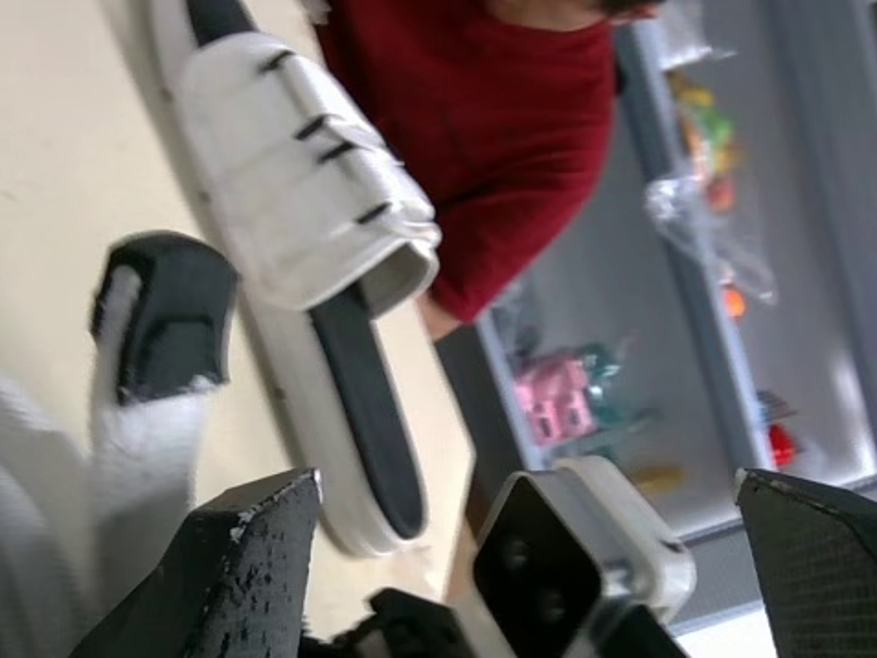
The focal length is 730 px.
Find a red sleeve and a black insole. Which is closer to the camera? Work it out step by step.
Red sleeve: pixel (497, 226), depth ≈ 91.0 cm
Black insole: pixel (342, 326), depth ≈ 34.0 cm
Comparison: 34.0 < 91.0
Closer to the camera: black insole
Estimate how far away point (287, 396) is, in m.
0.313
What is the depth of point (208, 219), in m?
0.301
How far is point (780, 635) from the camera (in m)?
0.095
